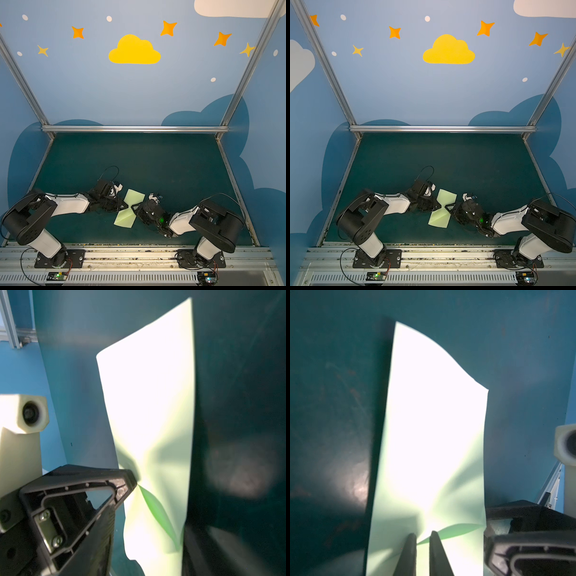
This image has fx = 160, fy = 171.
Input: the paper at 431,438 less than 120 mm from the end effector fingertips
A: Yes B: No
Output: A
